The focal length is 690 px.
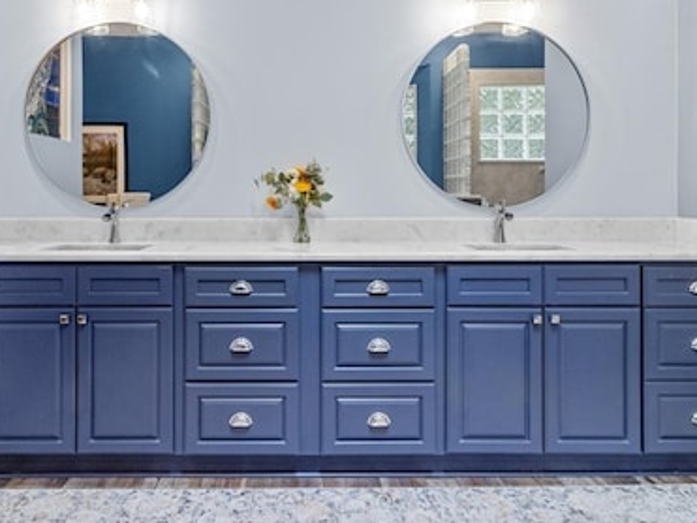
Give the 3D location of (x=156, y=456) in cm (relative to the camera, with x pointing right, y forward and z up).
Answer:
(-72, 259, -72)

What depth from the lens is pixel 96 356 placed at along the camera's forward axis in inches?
98.9

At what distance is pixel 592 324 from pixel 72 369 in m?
1.92

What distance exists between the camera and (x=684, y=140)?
3.16 meters

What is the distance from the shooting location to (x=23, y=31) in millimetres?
2960

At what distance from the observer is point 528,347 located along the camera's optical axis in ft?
8.62

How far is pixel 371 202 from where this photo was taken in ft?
10.3

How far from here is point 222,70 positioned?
3.03m

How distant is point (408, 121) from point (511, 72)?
53cm

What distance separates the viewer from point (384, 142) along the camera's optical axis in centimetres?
310

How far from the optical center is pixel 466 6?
3098mm

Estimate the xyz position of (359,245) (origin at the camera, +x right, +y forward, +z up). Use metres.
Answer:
(0.04, 2.94, 0.07)

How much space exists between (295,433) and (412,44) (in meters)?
1.75

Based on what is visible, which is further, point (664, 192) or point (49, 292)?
point (664, 192)

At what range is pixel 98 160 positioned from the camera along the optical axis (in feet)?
9.95

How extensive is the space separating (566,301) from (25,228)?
2287 mm

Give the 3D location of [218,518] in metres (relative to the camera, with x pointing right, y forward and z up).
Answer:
(-0.43, 2.30, -0.83)

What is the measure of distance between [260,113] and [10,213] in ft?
3.95

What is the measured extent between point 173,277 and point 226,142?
0.80 m

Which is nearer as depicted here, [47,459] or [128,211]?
[47,459]

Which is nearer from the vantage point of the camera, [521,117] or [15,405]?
[15,405]
